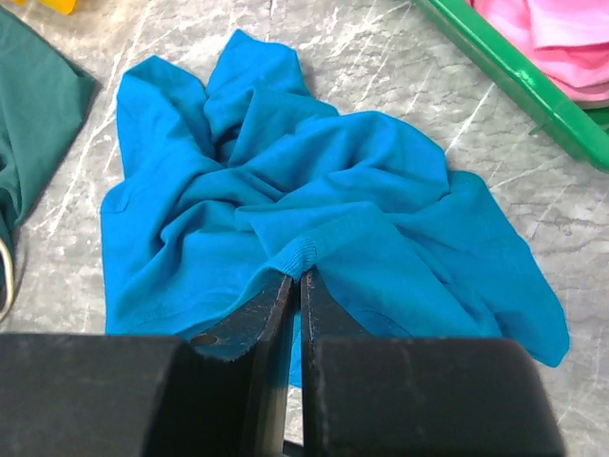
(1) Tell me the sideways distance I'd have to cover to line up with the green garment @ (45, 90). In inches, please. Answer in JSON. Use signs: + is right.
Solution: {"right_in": -10}
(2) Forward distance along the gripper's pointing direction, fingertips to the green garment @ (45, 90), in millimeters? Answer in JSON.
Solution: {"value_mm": 239}
